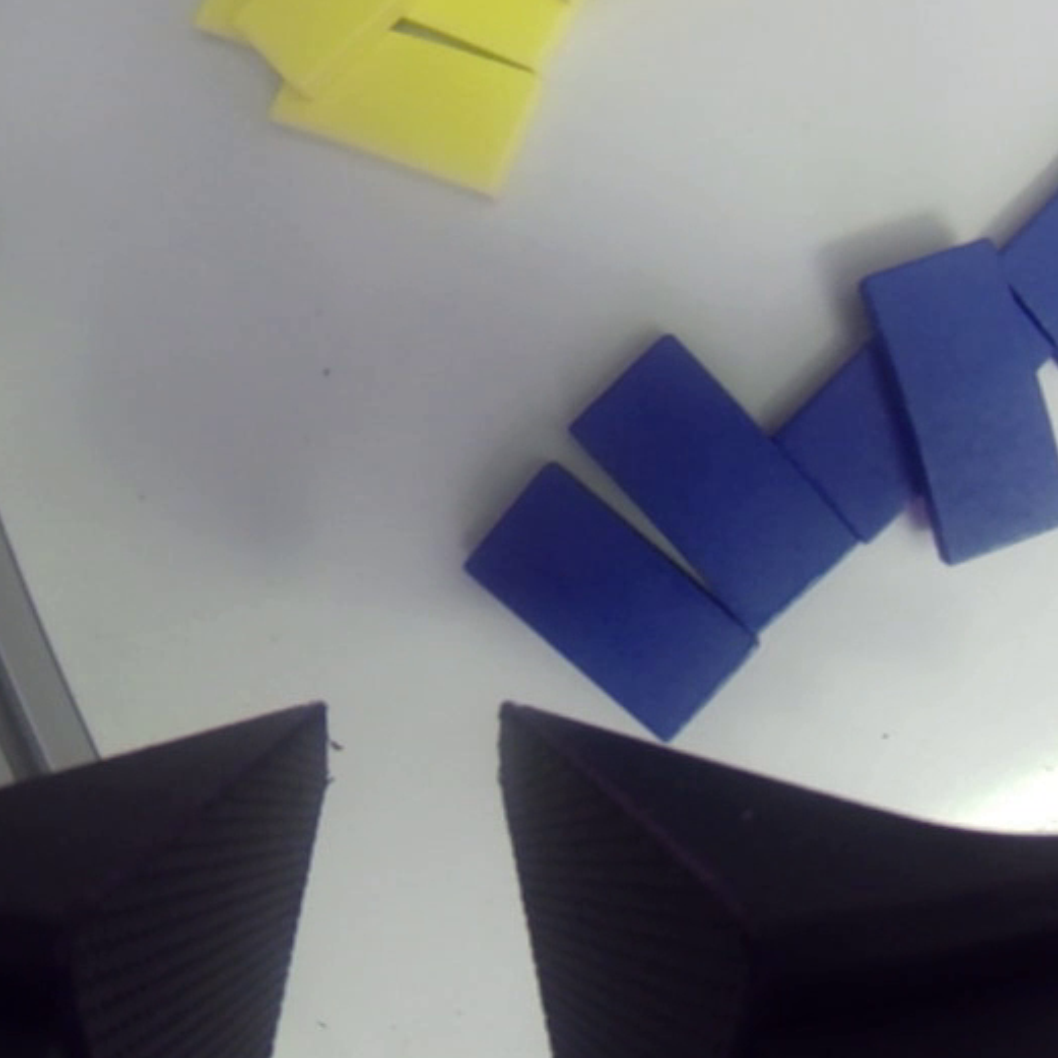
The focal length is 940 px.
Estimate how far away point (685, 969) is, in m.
0.061
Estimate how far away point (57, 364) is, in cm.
17.0
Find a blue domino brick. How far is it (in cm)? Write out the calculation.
Location: (573, 571)
Opposite edges: (506, 512), (713, 692)
Size in the image = √((713 - 506)² + (692 - 512)²) = 274 px
Real size ≈ 4.2 cm
Distance from the camera = focal length · real size / size in the image = 940 · 4.2 / 274 = 14.4 cm
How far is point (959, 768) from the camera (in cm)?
12.6
